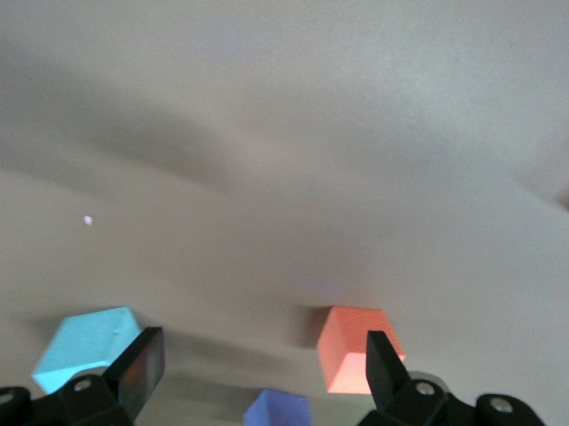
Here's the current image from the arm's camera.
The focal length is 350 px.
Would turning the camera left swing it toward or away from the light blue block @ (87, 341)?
toward
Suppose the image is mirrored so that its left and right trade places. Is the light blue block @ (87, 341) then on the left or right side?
right
